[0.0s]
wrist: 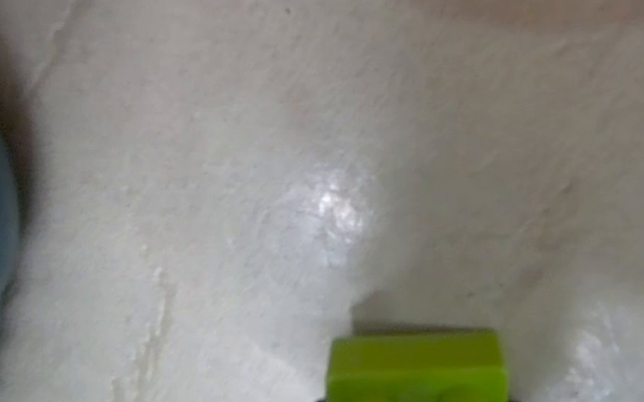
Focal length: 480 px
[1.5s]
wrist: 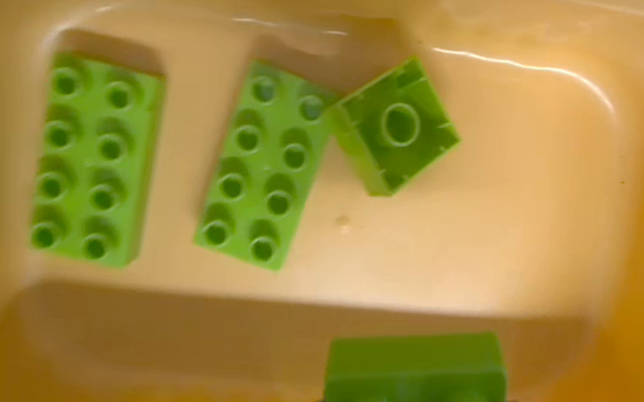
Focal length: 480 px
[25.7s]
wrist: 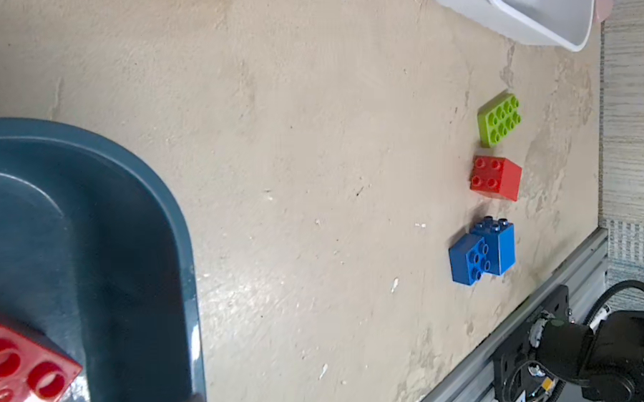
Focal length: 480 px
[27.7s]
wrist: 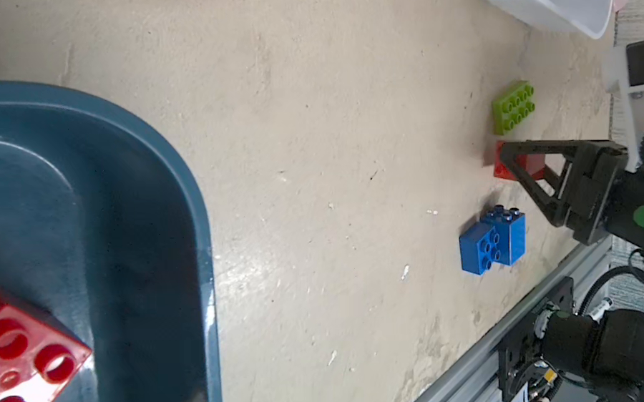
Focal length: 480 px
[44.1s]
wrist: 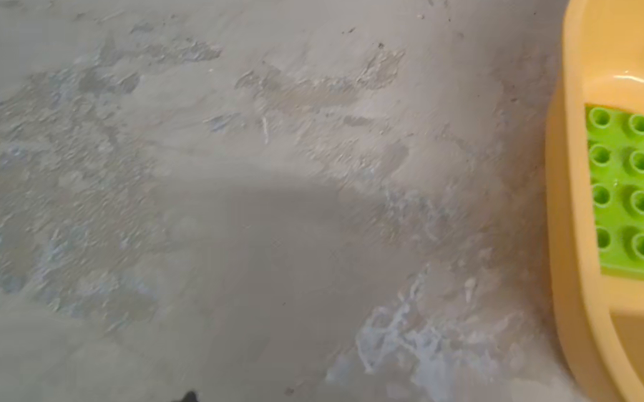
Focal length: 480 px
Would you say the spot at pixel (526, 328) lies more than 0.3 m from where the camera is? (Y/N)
N.
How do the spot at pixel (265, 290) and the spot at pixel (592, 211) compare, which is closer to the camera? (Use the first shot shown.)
spot at pixel (592, 211)
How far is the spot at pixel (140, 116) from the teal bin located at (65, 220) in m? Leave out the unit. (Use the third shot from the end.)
0.049
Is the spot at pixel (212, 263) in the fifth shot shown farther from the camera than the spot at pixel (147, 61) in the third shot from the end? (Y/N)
N.
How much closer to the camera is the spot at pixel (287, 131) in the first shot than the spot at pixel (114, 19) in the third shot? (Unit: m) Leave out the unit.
0.135
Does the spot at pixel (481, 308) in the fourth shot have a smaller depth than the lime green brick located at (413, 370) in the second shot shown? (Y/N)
N.
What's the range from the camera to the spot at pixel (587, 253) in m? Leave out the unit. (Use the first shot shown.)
0.078
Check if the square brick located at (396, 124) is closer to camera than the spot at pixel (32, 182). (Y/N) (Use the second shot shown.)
Y.
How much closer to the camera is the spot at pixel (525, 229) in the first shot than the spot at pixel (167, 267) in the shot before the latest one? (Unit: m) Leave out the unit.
0.107
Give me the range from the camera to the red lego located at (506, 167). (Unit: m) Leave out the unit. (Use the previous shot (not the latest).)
0.417
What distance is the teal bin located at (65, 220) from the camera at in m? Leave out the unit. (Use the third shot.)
0.219
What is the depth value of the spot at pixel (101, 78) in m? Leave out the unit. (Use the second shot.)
0.173
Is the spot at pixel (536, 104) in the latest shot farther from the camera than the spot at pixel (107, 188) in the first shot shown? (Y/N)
Y.
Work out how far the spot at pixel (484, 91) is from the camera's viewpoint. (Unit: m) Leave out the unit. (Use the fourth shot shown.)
0.389
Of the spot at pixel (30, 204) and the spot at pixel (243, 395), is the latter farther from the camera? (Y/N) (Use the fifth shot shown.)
N.
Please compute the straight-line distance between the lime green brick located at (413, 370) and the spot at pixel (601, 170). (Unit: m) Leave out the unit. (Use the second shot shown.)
0.132
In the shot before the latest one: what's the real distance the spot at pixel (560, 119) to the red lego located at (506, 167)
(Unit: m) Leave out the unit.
0.158
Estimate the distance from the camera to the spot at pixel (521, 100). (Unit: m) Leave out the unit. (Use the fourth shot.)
0.420
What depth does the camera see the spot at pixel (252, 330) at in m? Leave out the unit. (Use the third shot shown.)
0.285
